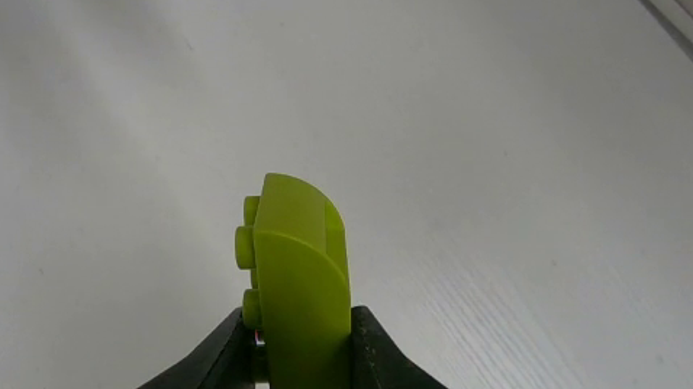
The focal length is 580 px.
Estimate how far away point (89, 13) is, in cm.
39.3
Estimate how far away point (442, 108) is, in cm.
37.7
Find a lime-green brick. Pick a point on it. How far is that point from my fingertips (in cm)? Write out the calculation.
Where the fingertips would meet: pixel (304, 320), depth ≈ 14.9 cm
Lime-green brick: pixel (300, 283), depth ≈ 12.0 cm
Forward = object depth - fingertip depth = 12.0 - 14.9 = -2.9 cm
Right of the fingertips ≈ 0.0 cm
Down from the fingertips ≈ -1.1 cm
Straight-line distance = √(forward² + right² + down²) = √((-2.9)² + 0.0² + (-1.1)²) = 3.1 cm
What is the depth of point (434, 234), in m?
0.362
